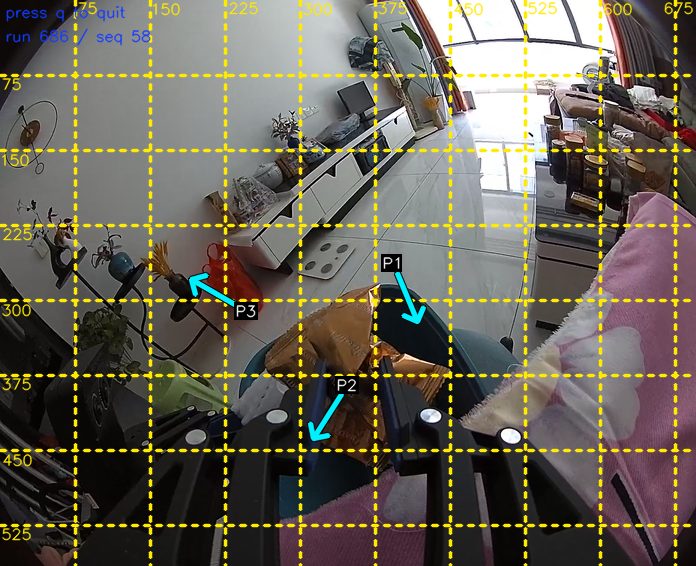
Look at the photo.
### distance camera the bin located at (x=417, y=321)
0.2 meters

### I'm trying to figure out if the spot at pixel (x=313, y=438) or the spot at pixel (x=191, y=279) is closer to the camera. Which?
the spot at pixel (x=313, y=438)

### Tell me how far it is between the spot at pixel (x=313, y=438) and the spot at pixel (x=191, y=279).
1.6 meters

